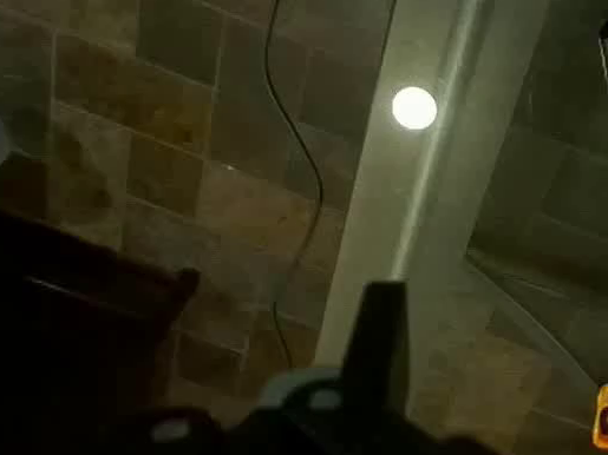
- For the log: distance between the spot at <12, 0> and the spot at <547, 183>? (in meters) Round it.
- 1.27 m
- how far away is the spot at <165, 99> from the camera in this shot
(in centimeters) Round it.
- 168 cm
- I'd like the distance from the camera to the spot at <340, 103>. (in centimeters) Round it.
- 154 cm
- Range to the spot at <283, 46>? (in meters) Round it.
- 1.52 m
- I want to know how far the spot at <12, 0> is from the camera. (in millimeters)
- 1672 mm
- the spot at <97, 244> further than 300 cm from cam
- No
